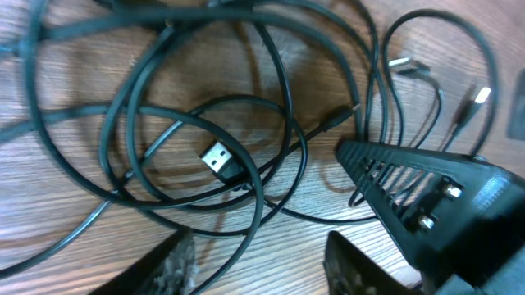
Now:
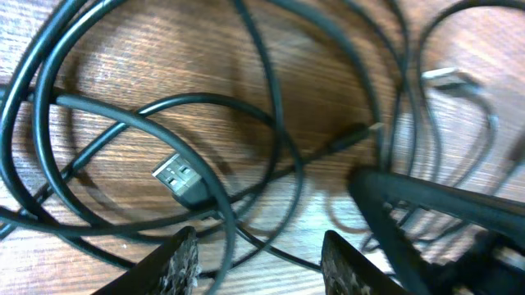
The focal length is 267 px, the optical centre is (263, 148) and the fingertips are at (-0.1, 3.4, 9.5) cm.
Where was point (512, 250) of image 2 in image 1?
[454, 186]
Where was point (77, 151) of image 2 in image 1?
[146, 146]
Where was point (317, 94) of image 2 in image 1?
[312, 86]
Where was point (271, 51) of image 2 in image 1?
[281, 58]
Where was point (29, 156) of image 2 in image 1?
[114, 154]
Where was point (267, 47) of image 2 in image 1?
[276, 55]
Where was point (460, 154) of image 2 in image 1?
[418, 122]
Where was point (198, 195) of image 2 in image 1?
[232, 172]
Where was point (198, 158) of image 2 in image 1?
[236, 143]
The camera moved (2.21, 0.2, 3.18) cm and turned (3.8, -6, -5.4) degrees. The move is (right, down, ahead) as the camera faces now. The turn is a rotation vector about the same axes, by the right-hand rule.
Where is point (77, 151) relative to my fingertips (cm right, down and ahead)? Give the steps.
Match in image 1: (146, 146)
Lens distortion: small
Without the rotation = (146, 146) rotated by (-3.8, 6, 5.4) degrees = (178, 154)
Parallax in x = 178 - 77 = 101 px
Pixels from centre = 178 - 263 = -85 px
Depth = (focal length * move right - pixels from centre * move ahead) / parallax = (267 * 2.21 - (-85) * 3.18) / 101 = (590.07 - (-270.3)) / 101 = 860.37 / 101 = 8.5 cm
Right of the camera = (x - centre x) * depth / focal length = (77 - 263) * 8.5 / 267 = -5.9 cm
Down from the camera = (y - centre y) * depth / focal length = (151 - 148) * 8.5 / 267 = 0.1 cm
Offset = (right, down, depth) - fingertips = (-5.9, 0.1, 8.5) - (-0.1, 3.4, 9.5) = (-5.8, -3.3, -1.0) cm
Between the fingers? no
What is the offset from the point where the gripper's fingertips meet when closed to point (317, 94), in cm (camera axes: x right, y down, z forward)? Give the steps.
Match in image 1: (312, 86)
Lens distortion: small
Without the rotation = (312, 86) rotated by (-3.8, 6, 5.4) degrees = (346, 109)
Parallax in x = 346 - 317 = 29 px
Pixels from centre = 346 - 263 = 83 px
Depth = (focal length * move right - pixels from centre * move ahead) / parallax = (267 * 2.21 - 83 * 3.18) / 29 = (590.07 - 263.94) / 29 = 326.13 / 29 = 11.2 cm
Right of the camera = (x - centre x) * depth / focal length = (317 - 263) * 11.2 / 267 = 2.3 cm
Down from the camera = (y - centre y) * depth / focal length = (94 - 148) * 11.2 / 267 = -2.3 cm
Offset = (right, down, depth) - fingertips = (2.3, -2.3, 11.2) - (-0.1, 3.4, 9.5) = (2.4, -5.7, 1.7) cm
Between the fingers? no
